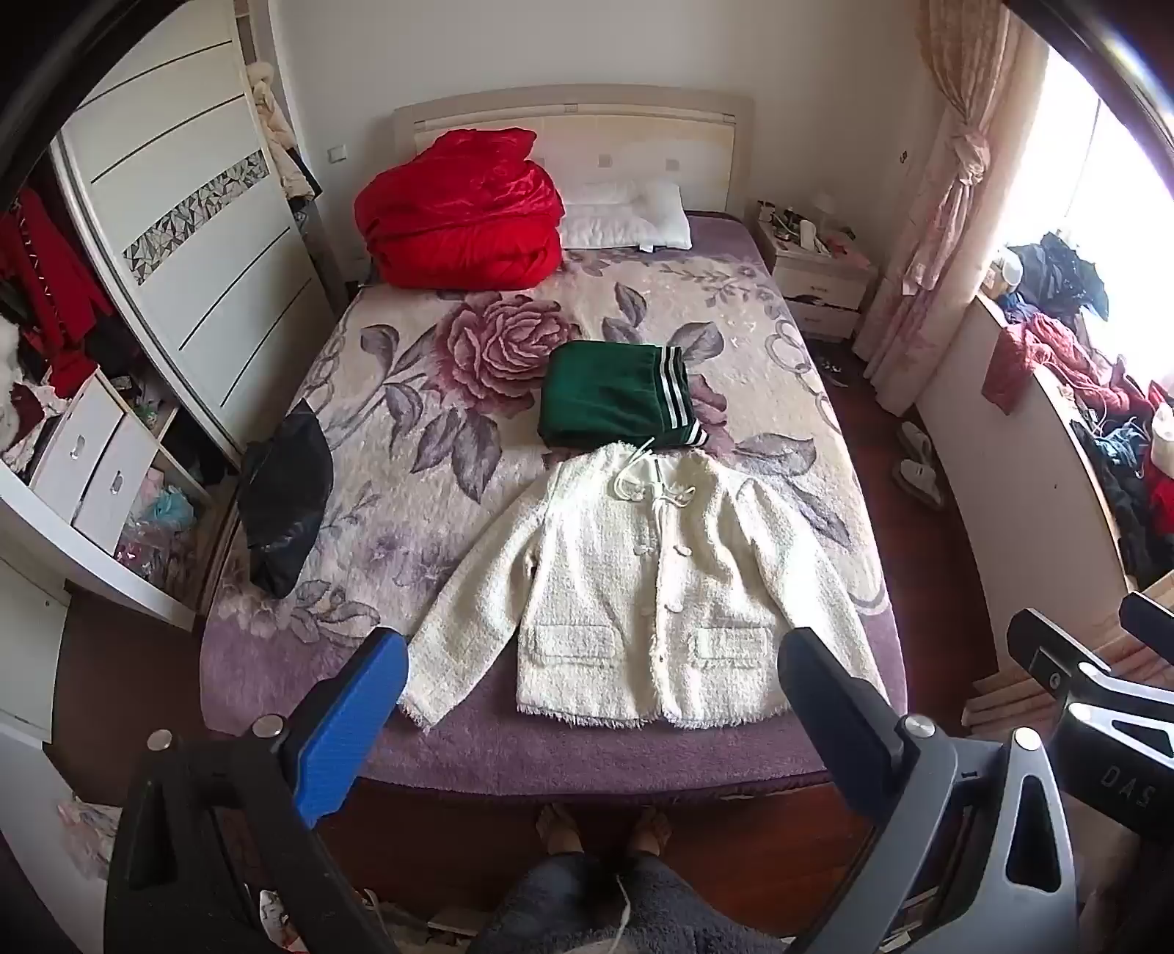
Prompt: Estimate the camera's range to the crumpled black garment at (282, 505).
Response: 79.2 cm

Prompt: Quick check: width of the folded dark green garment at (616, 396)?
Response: 31.4 cm

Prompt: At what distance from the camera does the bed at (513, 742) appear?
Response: 63.7 cm

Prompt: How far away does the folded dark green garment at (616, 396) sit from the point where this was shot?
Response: 91.6 cm

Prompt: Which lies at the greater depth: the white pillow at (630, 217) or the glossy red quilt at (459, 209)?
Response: the white pillow

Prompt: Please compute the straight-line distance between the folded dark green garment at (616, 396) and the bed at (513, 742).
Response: 68.9 cm

